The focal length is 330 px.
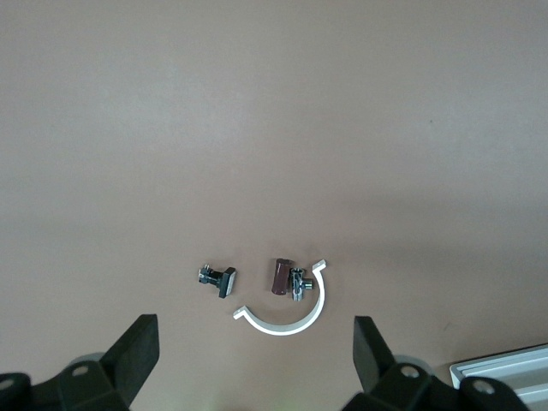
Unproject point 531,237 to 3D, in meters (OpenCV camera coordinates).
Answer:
(0.458, 0.051, 0.591)

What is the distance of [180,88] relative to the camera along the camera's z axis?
0.57 m

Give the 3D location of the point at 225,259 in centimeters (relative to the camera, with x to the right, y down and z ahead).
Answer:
(-9.6, 9.5, 62.2)

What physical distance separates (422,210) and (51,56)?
703 millimetres

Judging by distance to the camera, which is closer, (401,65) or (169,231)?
(401,65)

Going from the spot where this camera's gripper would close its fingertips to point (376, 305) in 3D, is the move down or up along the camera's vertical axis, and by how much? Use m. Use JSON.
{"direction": "down", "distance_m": 0.119}

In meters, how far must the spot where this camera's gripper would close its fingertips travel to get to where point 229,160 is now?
0.46

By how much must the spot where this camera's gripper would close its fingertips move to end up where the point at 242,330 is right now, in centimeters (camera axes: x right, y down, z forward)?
(-5.6, 17.5, 48.1)

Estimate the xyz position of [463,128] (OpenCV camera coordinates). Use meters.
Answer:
(0.320, -0.138, 0.564)

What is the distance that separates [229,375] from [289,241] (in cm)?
30.4

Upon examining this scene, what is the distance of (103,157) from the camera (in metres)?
0.60

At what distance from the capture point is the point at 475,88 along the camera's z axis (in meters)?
0.55

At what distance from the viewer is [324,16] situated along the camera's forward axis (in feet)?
1.78

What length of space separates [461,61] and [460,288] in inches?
15.74

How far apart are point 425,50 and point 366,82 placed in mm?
108

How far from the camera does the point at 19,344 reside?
2.196 ft

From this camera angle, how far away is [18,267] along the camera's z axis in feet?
2.10

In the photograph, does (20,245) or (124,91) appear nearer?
(124,91)

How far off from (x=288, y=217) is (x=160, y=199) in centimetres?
23.6

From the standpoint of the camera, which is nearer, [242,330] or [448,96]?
[448,96]

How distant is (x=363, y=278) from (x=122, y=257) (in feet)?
1.50

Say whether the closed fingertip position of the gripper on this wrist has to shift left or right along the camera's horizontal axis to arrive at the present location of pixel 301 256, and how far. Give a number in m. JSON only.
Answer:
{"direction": "right", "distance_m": 0.057}

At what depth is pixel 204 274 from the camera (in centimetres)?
61.4

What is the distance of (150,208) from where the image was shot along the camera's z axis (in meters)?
0.61

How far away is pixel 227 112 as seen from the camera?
0.57 m
